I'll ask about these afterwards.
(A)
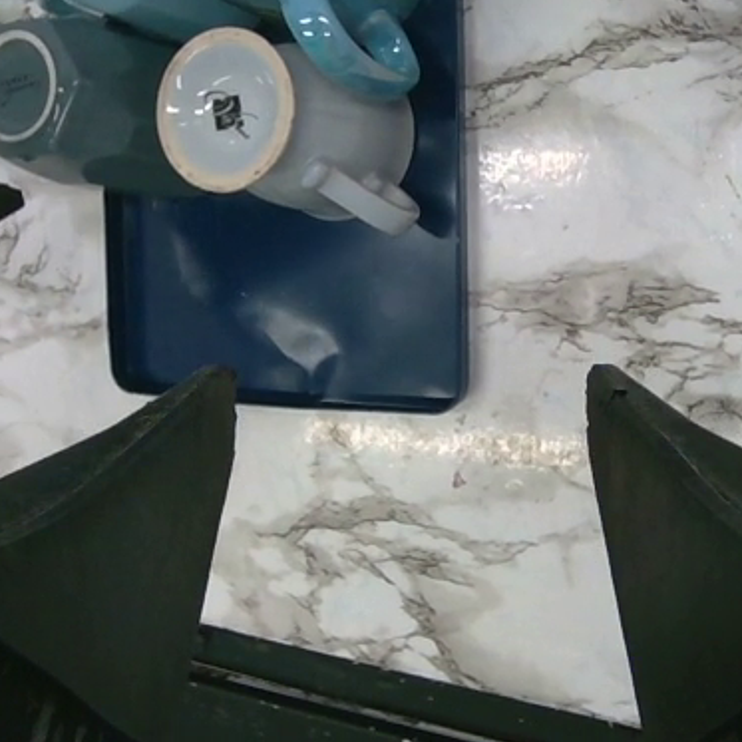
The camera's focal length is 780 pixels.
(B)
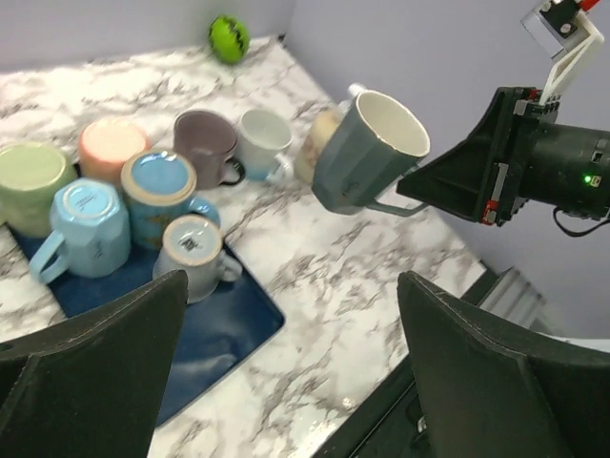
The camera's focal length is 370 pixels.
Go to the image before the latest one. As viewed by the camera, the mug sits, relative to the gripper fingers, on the left.
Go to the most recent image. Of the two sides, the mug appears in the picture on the left.
